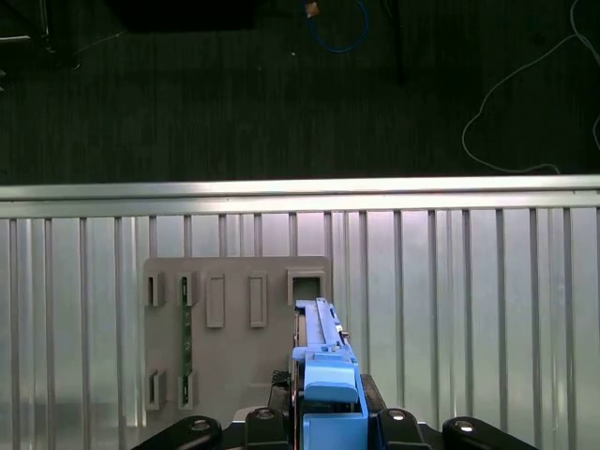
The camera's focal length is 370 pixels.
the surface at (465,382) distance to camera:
16.8 in
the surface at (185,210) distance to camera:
16.4 in
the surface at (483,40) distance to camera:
50.1 in
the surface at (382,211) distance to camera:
16.7 in
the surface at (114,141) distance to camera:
48.7 in
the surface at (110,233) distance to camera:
16.4 in
